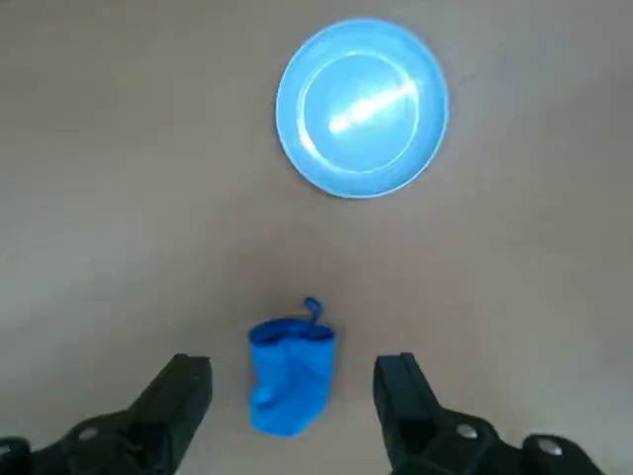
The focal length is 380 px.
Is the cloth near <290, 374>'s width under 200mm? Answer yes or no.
Yes.
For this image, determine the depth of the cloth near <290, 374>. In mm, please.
Around 496mm.
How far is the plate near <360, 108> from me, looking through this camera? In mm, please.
Estimated at 452mm.
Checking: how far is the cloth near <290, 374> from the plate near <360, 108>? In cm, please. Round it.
34cm or so.
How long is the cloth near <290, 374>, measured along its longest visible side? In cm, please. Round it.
Roughly 17cm at its longest.
